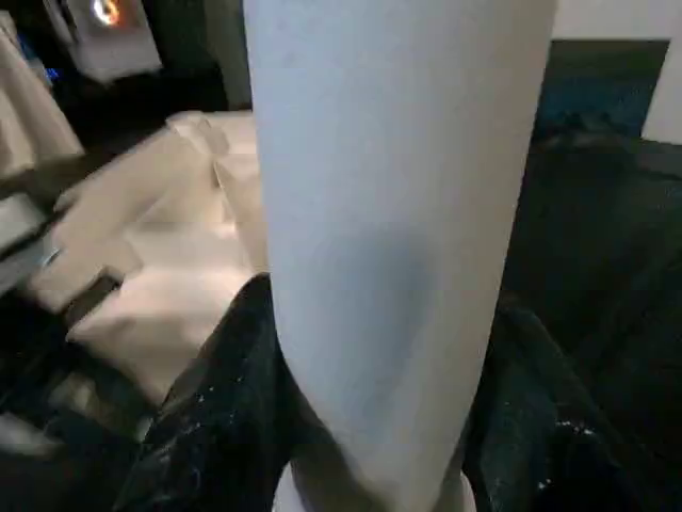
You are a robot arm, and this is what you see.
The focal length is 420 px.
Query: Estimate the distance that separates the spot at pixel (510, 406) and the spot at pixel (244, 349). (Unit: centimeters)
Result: approx. 4.1 centimeters
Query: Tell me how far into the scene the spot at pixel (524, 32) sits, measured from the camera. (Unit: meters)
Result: approx. 0.044 meters
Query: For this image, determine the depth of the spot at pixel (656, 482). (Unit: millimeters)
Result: approx. 47 millimeters
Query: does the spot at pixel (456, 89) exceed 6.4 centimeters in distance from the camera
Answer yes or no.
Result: no
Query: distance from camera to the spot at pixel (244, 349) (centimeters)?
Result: approx. 6.2 centimeters
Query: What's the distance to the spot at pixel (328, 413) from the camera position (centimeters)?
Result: approx. 6.7 centimeters
